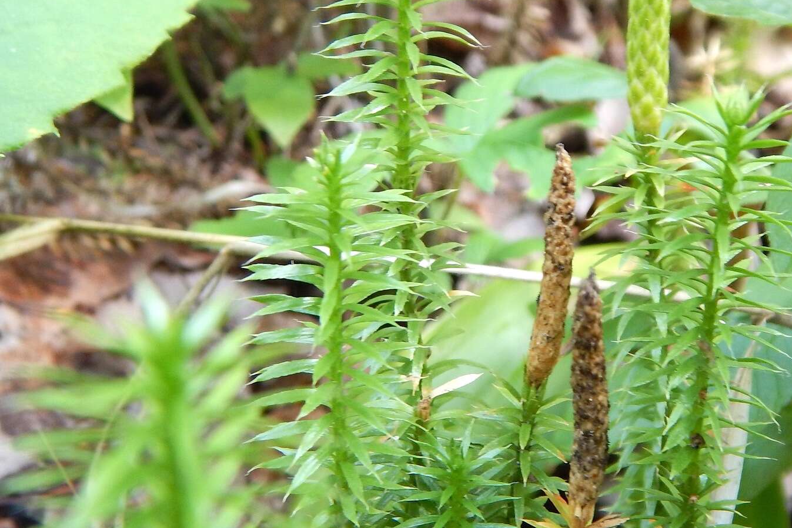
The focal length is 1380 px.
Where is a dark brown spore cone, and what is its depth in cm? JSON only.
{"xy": [588, 405], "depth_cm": 12.3}
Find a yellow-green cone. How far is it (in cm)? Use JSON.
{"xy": [651, 3], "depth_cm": 14.0}
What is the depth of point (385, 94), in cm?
14.2
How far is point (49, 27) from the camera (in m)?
0.200
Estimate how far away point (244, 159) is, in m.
0.274
